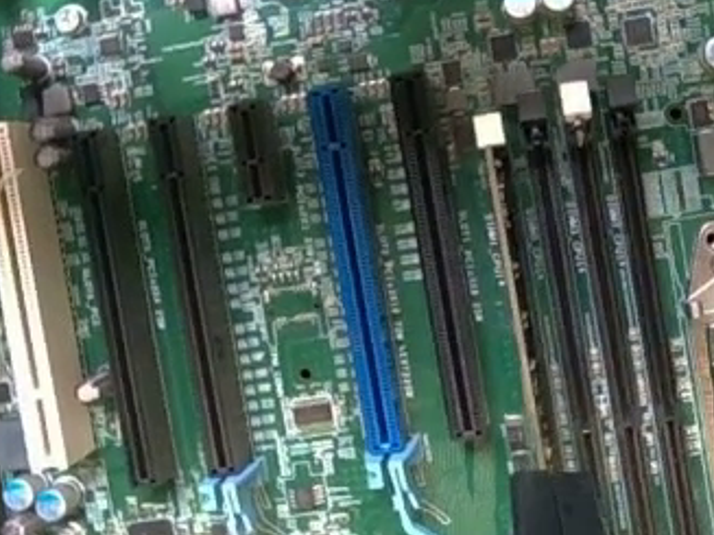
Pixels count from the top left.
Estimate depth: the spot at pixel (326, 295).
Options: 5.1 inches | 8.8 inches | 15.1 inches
8.8 inches
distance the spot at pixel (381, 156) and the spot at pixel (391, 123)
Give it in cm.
0.9 centimetres
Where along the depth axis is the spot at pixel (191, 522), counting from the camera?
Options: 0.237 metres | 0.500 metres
0.237 metres
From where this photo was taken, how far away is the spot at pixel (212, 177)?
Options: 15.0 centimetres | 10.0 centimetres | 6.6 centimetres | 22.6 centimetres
22.6 centimetres
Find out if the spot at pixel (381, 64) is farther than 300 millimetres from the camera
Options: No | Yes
No
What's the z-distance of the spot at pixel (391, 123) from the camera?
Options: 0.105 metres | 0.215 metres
0.215 metres
